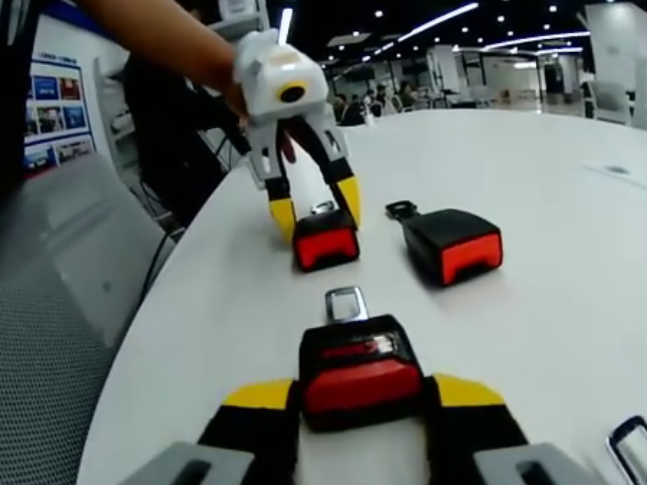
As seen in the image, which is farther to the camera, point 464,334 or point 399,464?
point 464,334

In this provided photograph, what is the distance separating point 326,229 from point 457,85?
21.349 ft

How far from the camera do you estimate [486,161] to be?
1.334 ft

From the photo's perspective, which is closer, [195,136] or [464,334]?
[464,334]

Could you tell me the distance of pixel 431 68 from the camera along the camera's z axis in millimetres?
5261

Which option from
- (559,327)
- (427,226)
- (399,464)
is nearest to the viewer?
(399,464)

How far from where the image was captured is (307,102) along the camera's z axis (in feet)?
0.79

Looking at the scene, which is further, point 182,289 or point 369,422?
point 182,289

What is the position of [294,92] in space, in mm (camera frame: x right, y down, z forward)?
(-25, -120, 225)

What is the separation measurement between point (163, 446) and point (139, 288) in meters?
0.24

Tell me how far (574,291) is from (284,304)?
7.52 inches

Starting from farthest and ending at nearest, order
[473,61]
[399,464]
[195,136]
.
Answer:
[473,61]
[195,136]
[399,464]

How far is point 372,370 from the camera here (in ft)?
0.35

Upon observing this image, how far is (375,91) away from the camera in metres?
5.79

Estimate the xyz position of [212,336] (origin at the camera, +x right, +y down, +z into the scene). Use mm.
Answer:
(-78, 64, 195)

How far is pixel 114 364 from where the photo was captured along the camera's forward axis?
18.6 cm

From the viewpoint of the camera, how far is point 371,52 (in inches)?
225.06

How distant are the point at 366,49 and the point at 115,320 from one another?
23.040ft

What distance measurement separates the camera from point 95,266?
10.22 inches

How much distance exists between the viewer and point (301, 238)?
23.0cm

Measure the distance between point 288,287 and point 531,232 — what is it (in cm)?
19.9

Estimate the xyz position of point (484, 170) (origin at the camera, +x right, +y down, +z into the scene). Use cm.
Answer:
(22.1, -10.2, 37.4)

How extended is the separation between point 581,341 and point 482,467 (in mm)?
108
